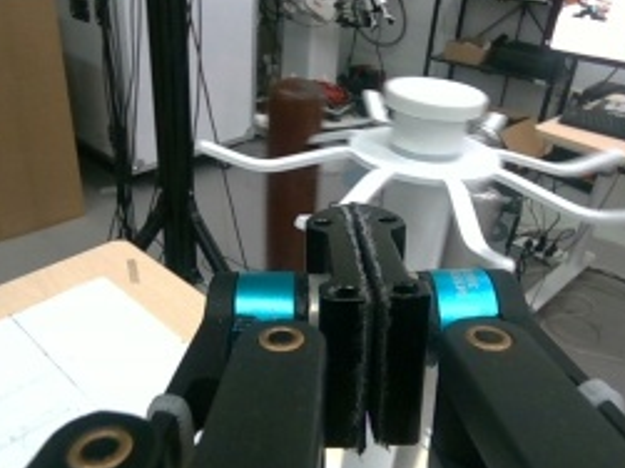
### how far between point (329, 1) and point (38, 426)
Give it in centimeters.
274.2 centimeters

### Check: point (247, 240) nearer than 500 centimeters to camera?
yes

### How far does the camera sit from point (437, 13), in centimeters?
320.2 centimeters

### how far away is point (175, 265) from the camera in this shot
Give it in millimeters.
1727 millimeters

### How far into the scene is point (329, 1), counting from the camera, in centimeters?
285.4 centimeters

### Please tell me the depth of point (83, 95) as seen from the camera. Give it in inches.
93.5 inches

